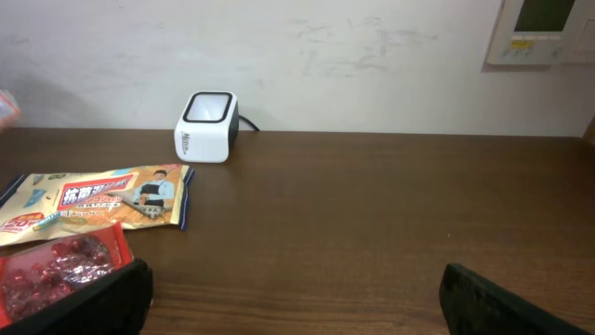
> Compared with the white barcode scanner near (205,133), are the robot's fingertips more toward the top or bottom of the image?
Bottom.
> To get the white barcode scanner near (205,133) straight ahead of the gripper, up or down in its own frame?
Down.
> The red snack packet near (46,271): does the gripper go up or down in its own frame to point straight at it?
Down.
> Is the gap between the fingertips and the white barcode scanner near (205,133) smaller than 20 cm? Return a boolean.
False
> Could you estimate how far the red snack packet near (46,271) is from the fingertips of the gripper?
Roughly 26.9 cm.
